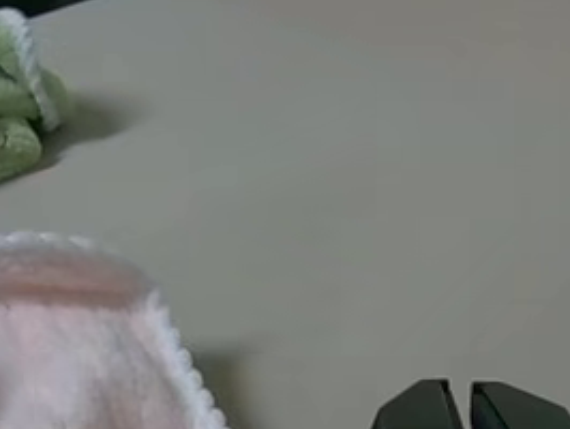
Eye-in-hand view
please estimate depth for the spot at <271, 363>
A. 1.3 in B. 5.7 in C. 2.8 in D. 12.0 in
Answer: D
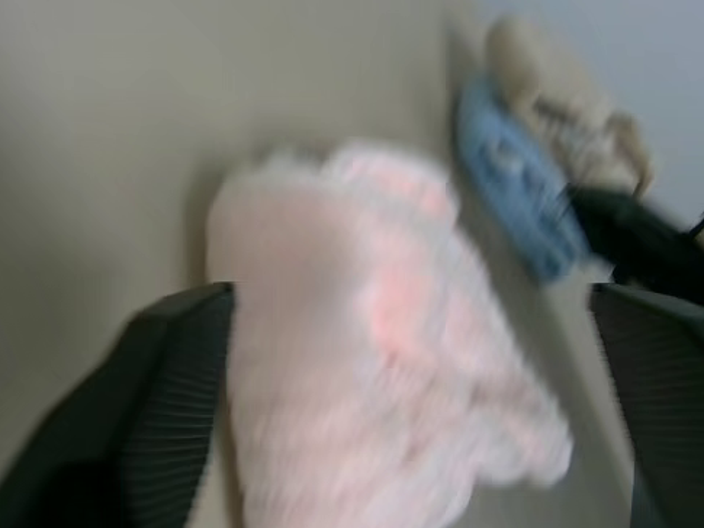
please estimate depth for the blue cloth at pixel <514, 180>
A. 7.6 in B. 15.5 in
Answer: B
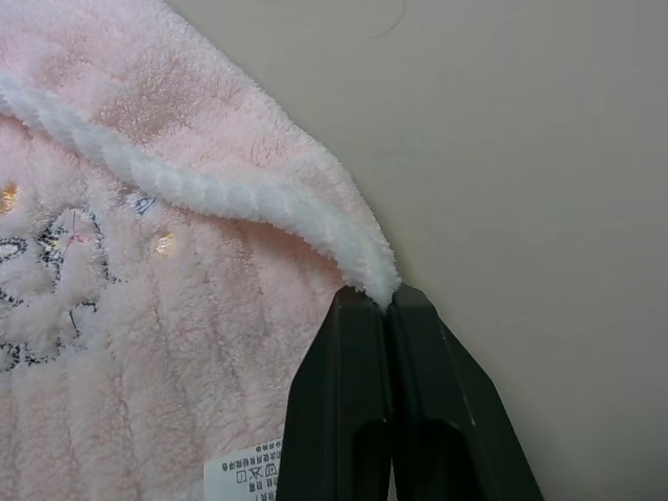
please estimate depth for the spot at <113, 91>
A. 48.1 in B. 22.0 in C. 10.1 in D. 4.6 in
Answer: D
